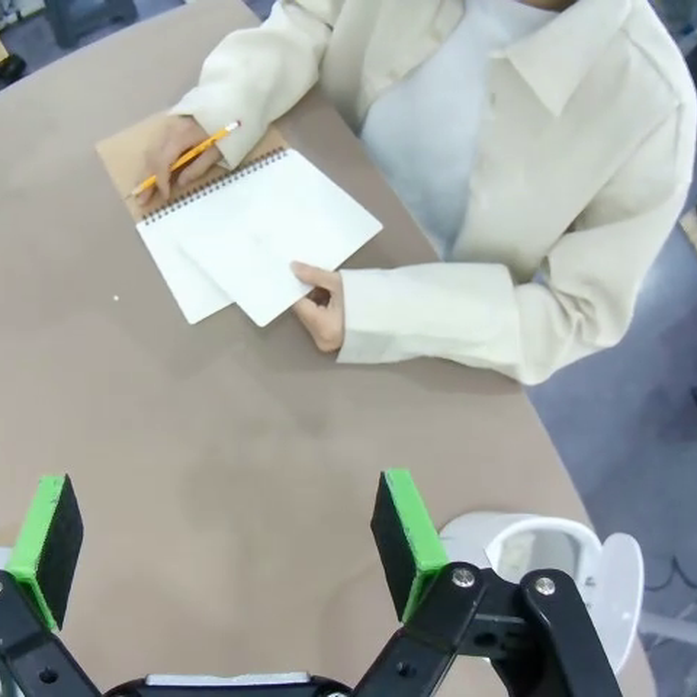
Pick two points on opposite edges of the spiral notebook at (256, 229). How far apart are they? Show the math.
True size ≈ 22.6 cm
Endpoints: (165, 279), (337, 187)
Size in pixels = sqrt((337 - 165)^2 + (279 - 187)^2) = 195 px
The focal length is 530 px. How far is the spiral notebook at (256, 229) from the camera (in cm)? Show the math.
Depth = focal length * true size / size in pixels = 530 * 22.6 / 195 = 61.4 cm
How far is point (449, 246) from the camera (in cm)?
60.6
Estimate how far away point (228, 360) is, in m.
0.551
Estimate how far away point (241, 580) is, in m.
0.501
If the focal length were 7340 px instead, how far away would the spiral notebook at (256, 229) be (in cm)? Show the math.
Depth = focal length * true size / size in pixels = 7340 * 22.6 / 195 = 850.7 cm
